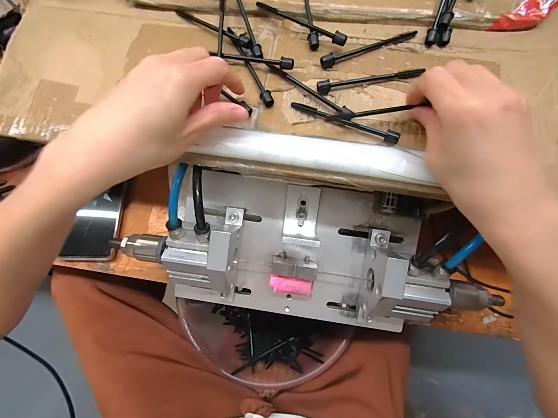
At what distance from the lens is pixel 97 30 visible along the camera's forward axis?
0.28 metres

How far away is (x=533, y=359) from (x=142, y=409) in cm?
47.6

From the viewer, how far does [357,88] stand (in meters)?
0.25

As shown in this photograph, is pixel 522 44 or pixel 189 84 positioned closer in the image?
pixel 189 84

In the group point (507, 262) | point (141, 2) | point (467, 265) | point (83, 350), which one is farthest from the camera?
point (83, 350)

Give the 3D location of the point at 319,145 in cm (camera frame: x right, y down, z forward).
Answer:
(3.4, -5.4, 22.1)

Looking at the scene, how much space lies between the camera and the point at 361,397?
41.1 cm

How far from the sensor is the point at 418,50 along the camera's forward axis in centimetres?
25.4

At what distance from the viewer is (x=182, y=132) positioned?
0.19m

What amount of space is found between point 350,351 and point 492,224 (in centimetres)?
38.0

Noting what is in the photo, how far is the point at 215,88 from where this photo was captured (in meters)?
0.23

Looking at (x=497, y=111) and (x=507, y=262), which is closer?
(x=497, y=111)

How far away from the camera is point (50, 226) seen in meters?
0.17

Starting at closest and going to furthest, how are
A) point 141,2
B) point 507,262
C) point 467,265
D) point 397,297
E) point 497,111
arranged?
point 497,111, point 507,262, point 397,297, point 141,2, point 467,265

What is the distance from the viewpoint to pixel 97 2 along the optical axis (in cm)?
29.4

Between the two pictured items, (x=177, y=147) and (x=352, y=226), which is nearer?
(x=177, y=147)

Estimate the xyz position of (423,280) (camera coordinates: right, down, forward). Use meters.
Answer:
(0.138, 0.068, 0.251)

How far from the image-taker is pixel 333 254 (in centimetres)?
31.1

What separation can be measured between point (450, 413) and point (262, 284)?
27.08 inches

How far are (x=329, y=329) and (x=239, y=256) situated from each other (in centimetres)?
31.3

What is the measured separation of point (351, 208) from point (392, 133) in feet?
0.34

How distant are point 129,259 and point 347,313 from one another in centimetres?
28.9

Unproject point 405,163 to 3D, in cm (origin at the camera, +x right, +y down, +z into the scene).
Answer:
(10.2, -3.7, 21.3)
